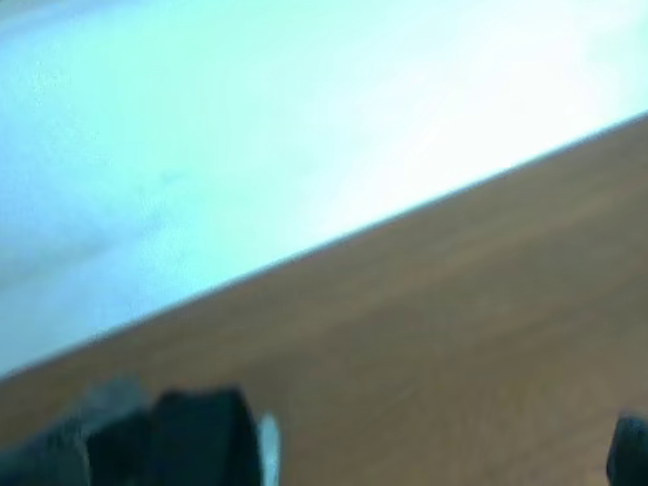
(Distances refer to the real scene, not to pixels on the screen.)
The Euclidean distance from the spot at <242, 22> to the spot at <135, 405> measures 41.3 centimetres.
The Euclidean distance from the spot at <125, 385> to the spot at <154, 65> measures 34.1 centimetres.
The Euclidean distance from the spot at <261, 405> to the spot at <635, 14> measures 66.4 centimetres.
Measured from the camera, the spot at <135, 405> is 57.8 centimetres away.
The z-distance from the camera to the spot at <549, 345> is 51.6 centimetres.
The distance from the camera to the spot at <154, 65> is 55.0 centimetres.
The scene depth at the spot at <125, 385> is 59.9 centimetres.
